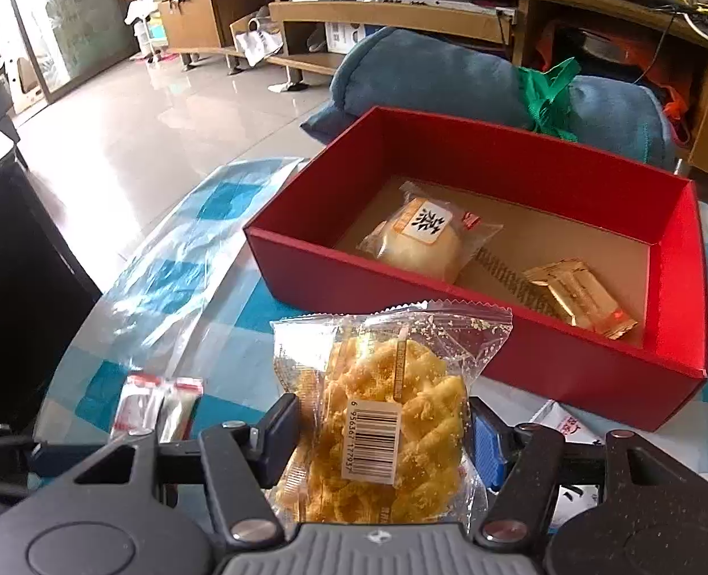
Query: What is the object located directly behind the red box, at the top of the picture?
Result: A rolled blue fabric item
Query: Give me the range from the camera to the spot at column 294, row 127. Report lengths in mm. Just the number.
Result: 1048
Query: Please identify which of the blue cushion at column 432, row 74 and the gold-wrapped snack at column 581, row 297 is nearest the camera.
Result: gold-wrapped snack
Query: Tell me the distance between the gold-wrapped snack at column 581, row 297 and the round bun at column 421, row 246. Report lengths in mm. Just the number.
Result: 114
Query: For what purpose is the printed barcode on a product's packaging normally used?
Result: It is normally scanned to identify the product, for example at a checkout.
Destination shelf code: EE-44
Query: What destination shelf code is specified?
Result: The specified destination shelf code is EE-44.
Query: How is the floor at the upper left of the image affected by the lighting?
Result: The floor appears very bright there, with strong light reflecting off its glossy surface.
